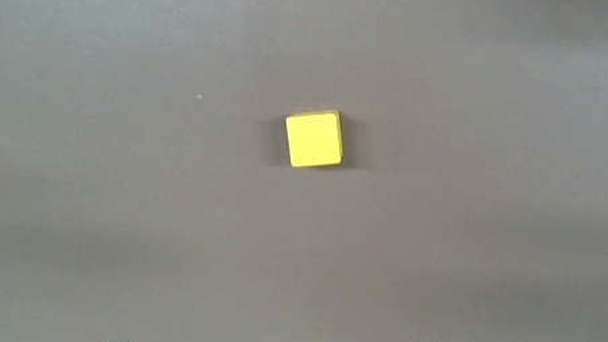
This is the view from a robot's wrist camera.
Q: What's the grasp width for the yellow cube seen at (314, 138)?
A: It's about 5.3 cm across.
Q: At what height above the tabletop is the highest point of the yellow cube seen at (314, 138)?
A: It reaches 4.9 cm.
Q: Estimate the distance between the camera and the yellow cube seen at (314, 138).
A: Depth: 51.6 cm.
